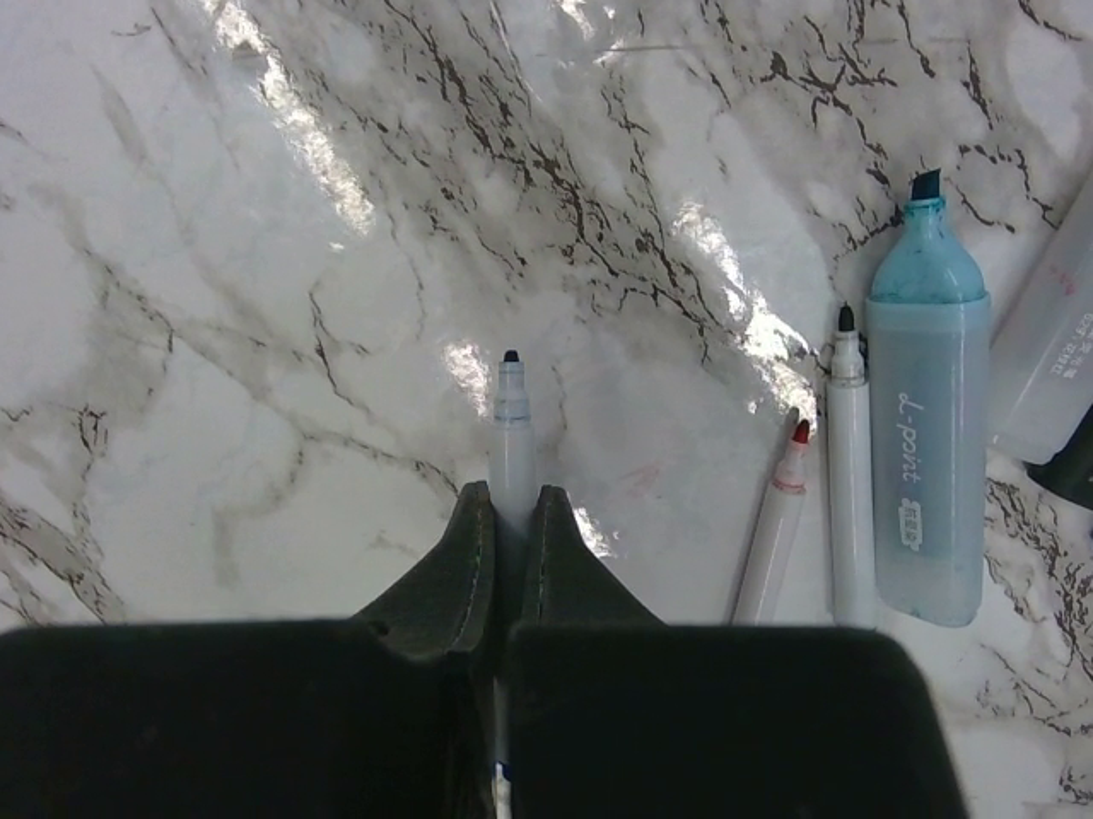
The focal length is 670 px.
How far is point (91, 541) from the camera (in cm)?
18.7
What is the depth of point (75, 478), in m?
0.180
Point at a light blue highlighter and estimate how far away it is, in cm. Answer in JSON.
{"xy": [928, 307], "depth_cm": 13.3}
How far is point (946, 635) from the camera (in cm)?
17.9
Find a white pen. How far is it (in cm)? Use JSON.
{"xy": [847, 388], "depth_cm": 15.1}
